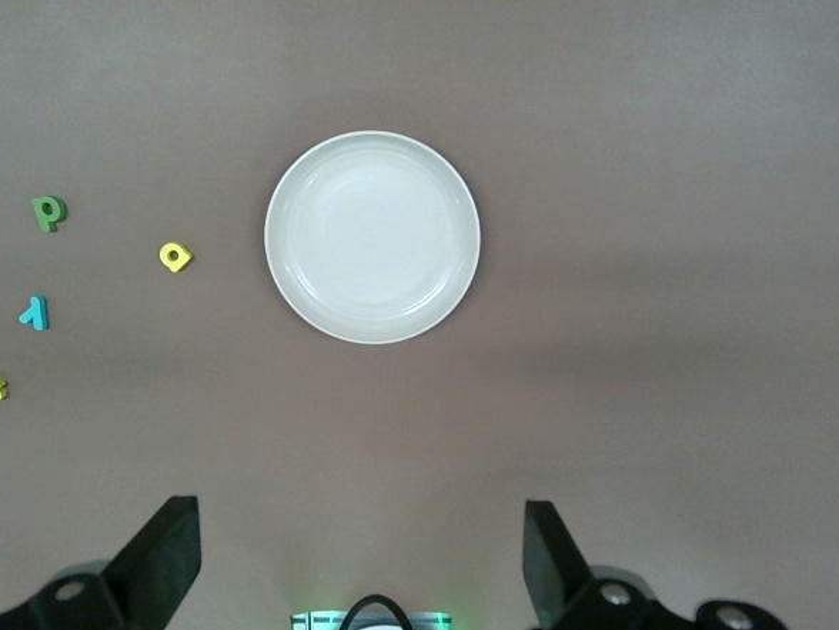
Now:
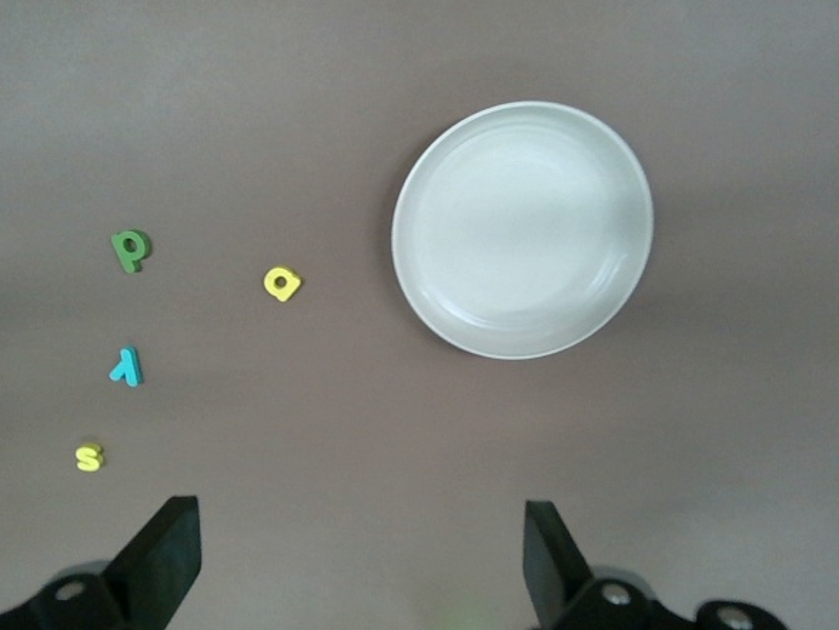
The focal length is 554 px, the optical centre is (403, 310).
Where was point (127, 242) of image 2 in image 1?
[45, 205]
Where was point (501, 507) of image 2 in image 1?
[351, 474]
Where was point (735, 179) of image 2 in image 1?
[556, 215]
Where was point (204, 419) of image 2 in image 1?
[99, 366]
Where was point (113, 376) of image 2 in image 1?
[22, 319]
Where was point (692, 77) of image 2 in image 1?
[523, 128]
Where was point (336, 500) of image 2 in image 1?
[208, 452]
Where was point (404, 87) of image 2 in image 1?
[288, 107]
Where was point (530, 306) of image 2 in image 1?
[382, 300]
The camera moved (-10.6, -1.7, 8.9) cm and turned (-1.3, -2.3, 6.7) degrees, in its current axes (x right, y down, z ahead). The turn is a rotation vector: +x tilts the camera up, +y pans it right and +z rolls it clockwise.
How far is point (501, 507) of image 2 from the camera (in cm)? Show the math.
Match in image 1: (351, 474)
Lens distortion: small
Without the rotation = (351, 474) rotated by (1.3, 2.3, -6.7) degrees = (392, 464)
Disparity in x = 392 − 501 = -109 px
Pixels from centre = 392 − 403 = -11 px
Depth = (focal length × move right − pixels from centre × move ahead) ÷ disparity = (554 × (-10.6) − (-11) × 8.9) ÷ (-109) = (-5872.4 − (-97.9)) ÷ (-109) = -5774.5 ÷ (-109) = 53.0 cm
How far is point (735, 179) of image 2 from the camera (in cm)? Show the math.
Match in image 1: (556, 215)
Lens distortion: small
Without the rotation = (556, 215) rotated by (1.3, 2.3, -6.7) degrees = (568, 182)
Disparity in x = 568 − 735 = -167 px
Pixels from centre = 568 − 403 = 165 px
Depth = (focal length × move right − pixels from centre × move ahead) ÷ disparity = (554 × (-10.6) − 165 × 8.9) ÷ (-167) = (-5872.4 − 1468.5) ÷ (-167) = -7340.9 ÷ (-167) = 44.0 cm
